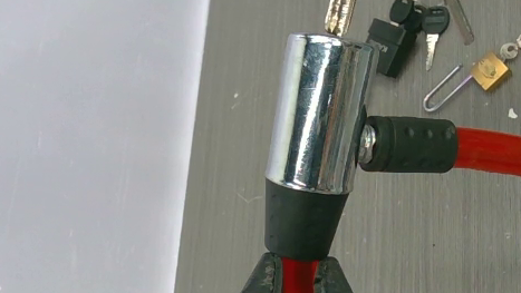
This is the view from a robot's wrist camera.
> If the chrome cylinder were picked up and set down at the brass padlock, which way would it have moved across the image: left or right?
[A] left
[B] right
B
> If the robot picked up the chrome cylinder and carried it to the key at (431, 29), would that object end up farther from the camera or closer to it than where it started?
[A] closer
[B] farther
B
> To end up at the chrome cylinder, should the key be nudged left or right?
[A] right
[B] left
B
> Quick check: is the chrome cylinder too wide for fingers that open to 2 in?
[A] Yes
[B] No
B
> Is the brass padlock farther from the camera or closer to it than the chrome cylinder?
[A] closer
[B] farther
B
